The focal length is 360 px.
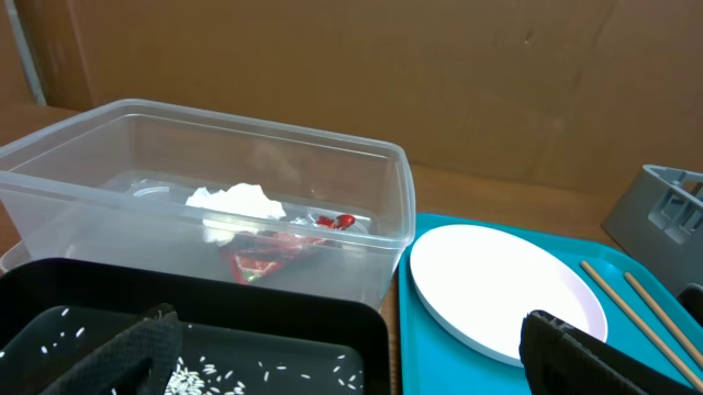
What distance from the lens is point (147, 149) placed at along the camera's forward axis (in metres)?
0.413

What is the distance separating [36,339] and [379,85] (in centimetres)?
49.8

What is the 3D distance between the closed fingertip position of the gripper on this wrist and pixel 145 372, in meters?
0.049

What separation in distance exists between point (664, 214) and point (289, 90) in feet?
1.802

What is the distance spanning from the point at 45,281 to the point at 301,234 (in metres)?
0.196

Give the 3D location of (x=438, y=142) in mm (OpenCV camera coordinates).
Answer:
(146, -96, 606)

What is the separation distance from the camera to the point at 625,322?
0.355 metres

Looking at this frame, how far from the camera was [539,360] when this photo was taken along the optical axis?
0.283 feet

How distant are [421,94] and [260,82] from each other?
260mm

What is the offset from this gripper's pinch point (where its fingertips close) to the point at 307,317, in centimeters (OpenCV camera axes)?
(-3.4, 5.7, 17.5)

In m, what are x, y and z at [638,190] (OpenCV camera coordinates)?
(0.388, -0.011, 0.479)

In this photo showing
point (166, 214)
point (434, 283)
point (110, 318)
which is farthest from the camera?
point (434, 283)

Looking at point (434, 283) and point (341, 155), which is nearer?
point (434, 283)

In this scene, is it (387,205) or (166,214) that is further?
(387,205)

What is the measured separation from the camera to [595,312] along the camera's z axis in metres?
0.333

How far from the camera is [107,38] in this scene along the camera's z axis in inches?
22.35

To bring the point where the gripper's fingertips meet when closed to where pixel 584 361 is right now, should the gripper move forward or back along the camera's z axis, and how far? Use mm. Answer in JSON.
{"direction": "back", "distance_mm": 25}

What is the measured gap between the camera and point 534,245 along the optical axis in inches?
17.86

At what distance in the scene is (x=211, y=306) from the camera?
270mm

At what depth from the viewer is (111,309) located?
274 millimetres

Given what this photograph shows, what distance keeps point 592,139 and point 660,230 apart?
200 millimetres

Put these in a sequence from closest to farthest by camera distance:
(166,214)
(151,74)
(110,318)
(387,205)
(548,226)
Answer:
(166,214), (110,318), (387,205), (548,226), (151,74)

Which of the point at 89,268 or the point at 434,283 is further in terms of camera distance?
the point at 434,283

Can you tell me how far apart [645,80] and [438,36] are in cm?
32.2

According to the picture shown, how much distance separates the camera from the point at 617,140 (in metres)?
0.583

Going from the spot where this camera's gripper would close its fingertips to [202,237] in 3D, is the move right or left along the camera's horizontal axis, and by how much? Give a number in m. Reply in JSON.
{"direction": "left", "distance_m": 0.107}

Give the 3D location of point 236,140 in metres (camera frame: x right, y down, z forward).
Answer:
(-0.131, -0.065, 0.403)
